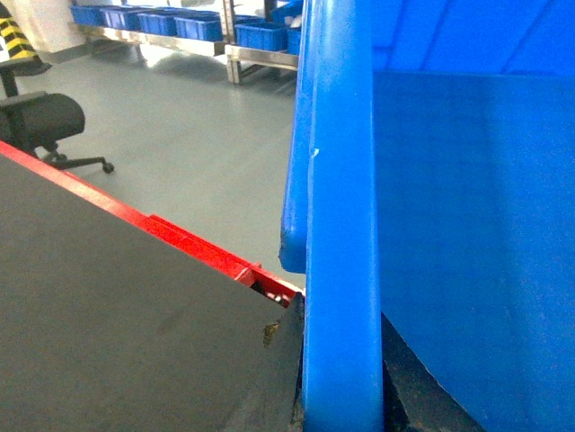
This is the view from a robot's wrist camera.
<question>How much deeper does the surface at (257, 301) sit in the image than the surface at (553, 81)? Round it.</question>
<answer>Approx. 11 centimetres.</answer>
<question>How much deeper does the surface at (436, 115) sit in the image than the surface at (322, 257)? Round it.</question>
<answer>Approx. 20 centimetres.</answer>
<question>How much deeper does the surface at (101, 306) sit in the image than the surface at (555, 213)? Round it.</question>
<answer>Approx. 20 centimetres.</answer>
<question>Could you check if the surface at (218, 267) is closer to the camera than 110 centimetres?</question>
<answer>Yes.</answer>
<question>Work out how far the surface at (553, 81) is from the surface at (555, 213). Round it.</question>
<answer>Approx. 11 centimetres.</answer>
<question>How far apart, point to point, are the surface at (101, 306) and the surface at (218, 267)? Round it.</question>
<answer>Approx. 16 centimetres.</answer>
